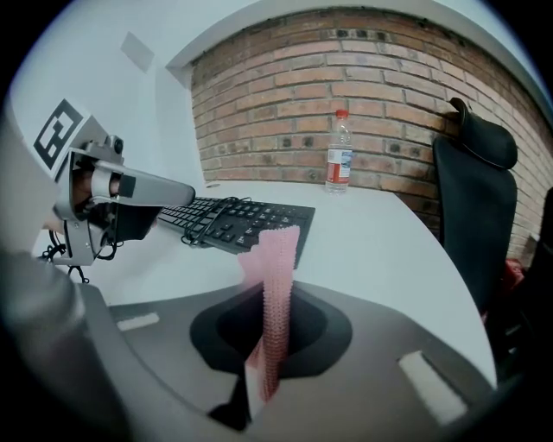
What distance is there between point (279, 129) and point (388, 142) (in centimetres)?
37.3

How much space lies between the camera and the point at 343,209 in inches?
10.69

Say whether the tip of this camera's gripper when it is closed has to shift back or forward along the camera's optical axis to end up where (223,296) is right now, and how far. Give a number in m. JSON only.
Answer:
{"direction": "back", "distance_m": 0.038}

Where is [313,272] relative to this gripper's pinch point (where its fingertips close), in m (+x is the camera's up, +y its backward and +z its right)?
(-0.011, -0.033, 0.048)

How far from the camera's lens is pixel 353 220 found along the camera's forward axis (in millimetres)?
228

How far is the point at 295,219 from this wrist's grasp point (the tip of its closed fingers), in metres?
0.102

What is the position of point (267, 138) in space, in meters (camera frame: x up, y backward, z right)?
(0.299, -0.458, -0.039)

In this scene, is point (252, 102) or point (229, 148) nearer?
point (252, 102)

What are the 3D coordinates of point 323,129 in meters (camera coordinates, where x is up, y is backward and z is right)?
(0.286, -0.374, 0.152)

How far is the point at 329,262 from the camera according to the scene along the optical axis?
15.0 cm

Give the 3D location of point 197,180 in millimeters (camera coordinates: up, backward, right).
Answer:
(203, -666, -457)

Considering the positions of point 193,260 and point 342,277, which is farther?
point 193,260

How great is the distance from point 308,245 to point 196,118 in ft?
2.638

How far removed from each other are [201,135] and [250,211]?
636 millimetres

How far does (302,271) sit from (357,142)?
0.432m

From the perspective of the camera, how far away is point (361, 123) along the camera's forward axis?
31.7cm

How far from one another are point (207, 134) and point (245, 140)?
240 mm

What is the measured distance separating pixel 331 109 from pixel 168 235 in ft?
1.829

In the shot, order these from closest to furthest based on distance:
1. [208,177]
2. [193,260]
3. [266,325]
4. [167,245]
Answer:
[266,325], [193,260], [167,245], [208,177]

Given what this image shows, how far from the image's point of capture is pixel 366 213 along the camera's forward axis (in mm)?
248

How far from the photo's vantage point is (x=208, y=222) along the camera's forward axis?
0.201 metres

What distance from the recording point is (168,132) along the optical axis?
17.88 inches

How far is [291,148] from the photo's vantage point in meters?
0.444

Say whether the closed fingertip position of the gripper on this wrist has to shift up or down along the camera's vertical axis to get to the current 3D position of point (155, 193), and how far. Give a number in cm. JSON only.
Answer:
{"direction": "up", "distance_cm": 7.4}

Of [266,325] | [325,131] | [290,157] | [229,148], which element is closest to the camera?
[266,325]

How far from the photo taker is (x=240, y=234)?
172mm

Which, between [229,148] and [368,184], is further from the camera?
[229,148]
